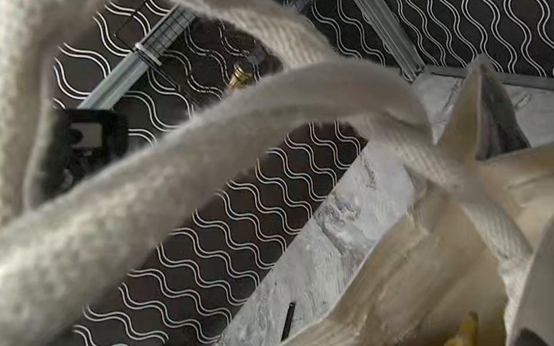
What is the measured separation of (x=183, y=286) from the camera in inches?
30.15

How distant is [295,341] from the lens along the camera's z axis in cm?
25.5

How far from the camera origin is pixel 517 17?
50.1cm

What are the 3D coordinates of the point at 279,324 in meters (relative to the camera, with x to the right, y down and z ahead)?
(0.012, 0.221, 0.655)

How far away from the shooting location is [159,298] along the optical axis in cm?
75.5

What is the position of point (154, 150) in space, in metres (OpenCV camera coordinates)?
(-0.018, -0.004, 0.065)

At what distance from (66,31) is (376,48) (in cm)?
78.2

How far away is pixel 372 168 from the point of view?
69.7 centimetres

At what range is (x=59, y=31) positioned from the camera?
0.218 ft

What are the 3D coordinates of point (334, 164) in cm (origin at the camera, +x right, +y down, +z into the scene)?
(12.6, -1.8, 81.3)

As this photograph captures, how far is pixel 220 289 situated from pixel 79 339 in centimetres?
22.1

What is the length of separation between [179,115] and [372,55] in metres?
0.392

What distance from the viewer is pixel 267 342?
651 millimetres

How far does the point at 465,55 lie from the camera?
2.177 feet

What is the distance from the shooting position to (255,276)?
81.6cm
